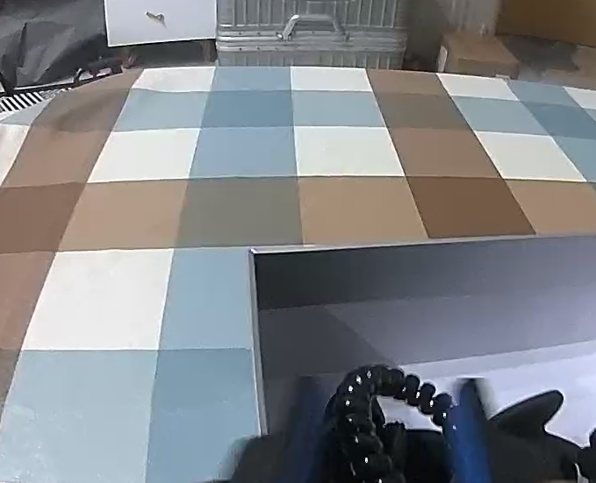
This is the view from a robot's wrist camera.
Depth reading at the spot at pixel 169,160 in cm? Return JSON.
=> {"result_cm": 33.1}
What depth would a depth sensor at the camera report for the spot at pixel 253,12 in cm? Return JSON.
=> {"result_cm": 124.4}
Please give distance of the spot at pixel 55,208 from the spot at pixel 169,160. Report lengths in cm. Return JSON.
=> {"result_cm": 7.8}
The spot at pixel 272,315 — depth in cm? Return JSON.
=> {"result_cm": 17.9}
